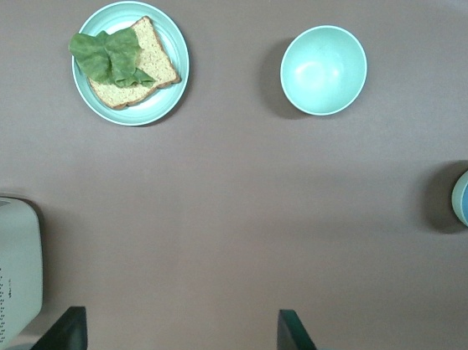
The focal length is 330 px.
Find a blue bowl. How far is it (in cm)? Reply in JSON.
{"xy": [324, 66], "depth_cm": 54.9}
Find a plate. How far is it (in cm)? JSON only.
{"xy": [117, 16], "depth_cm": 54.7}
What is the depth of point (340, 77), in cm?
54.3
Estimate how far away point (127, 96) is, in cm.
55.7
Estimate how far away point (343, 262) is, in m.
0.621
